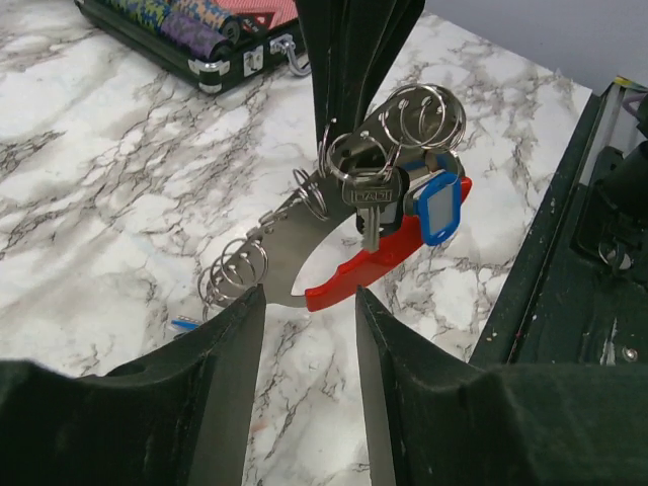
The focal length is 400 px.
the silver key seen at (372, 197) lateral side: right
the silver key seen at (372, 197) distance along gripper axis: 3 centimetres
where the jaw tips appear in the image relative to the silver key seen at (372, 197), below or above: below
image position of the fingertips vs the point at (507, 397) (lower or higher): higher
